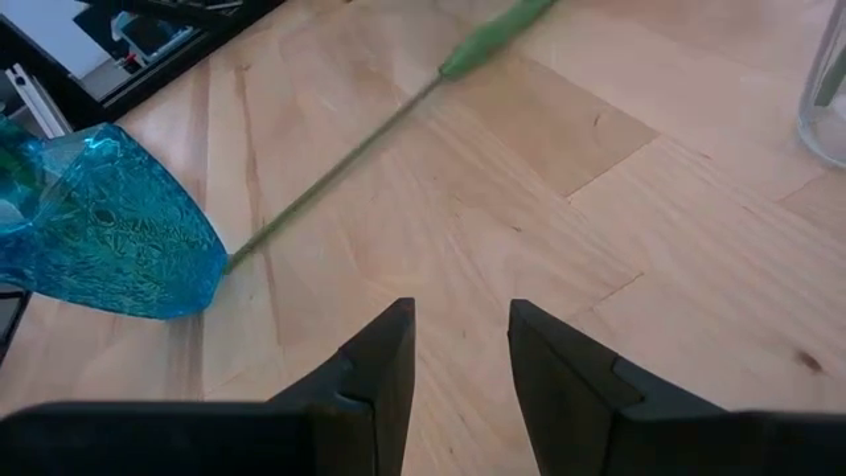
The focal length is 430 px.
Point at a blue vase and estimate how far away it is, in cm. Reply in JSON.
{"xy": [113, 246], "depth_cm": 19.5}
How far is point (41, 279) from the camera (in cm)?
19.0
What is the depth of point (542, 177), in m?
0.188
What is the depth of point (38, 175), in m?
0.179
